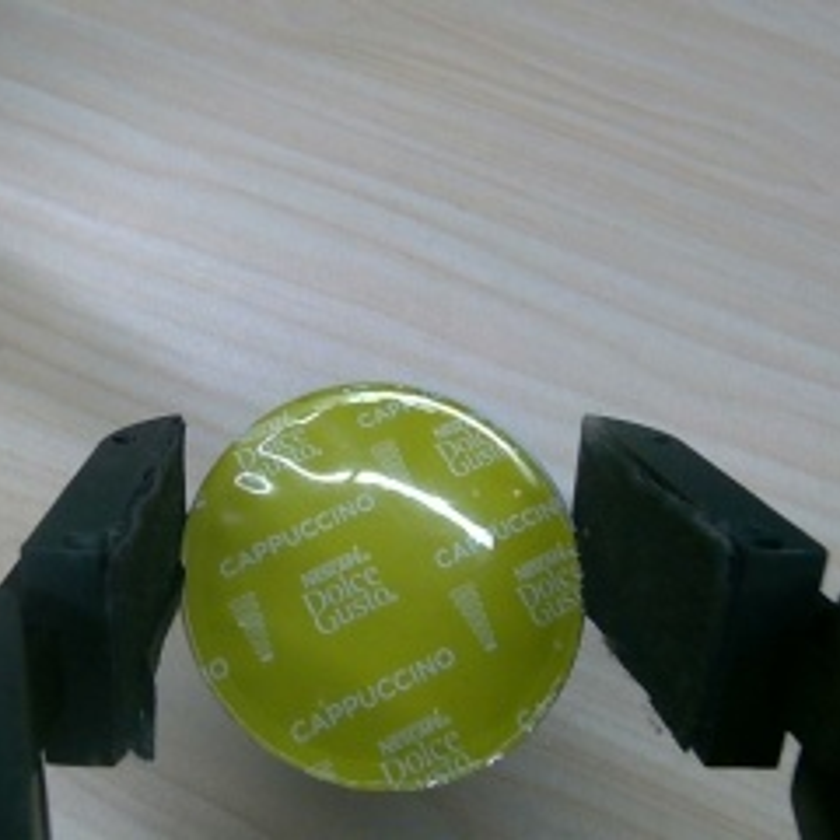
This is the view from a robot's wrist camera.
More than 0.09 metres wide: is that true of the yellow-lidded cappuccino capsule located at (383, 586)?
no
